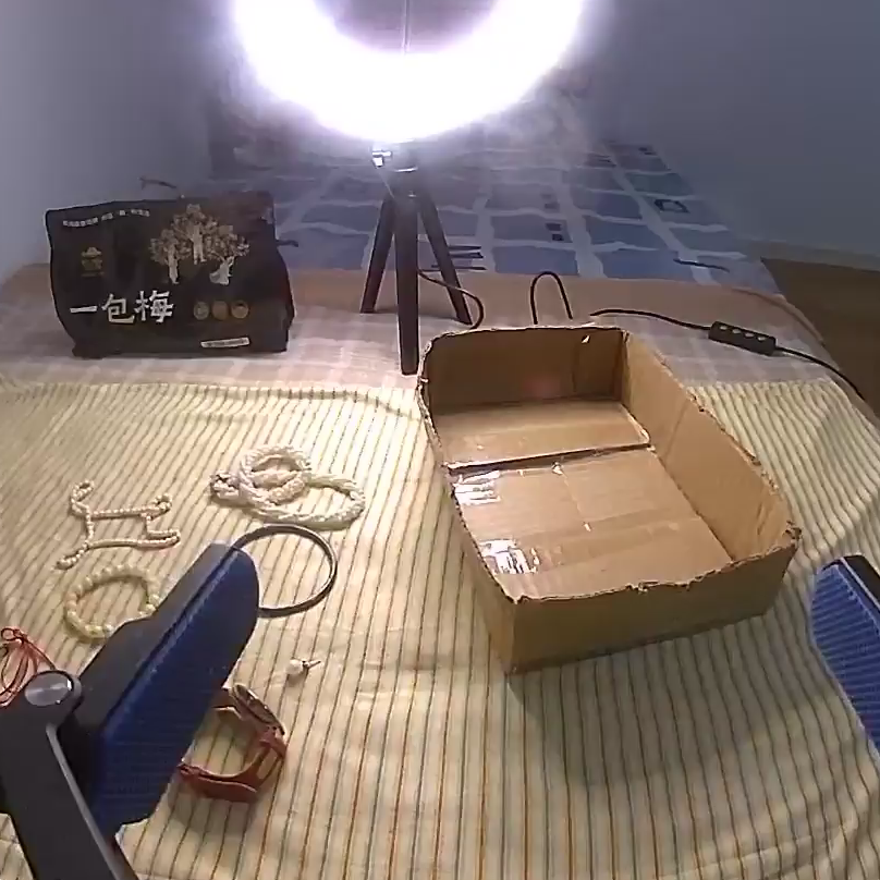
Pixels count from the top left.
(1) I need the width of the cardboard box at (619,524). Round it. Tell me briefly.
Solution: Measured across, the cardboard box at (619,524) comes to 18 cm.
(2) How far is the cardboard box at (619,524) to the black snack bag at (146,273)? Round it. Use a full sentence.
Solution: From the cardboard box at (619,524) to the black snack bag at (146,273) it is 47 cm.
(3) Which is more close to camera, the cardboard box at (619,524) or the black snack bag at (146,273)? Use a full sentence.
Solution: Of the cardboard box at (619,524) and the black snack bag at (146,273), the shallower in depth is the cardboard box.
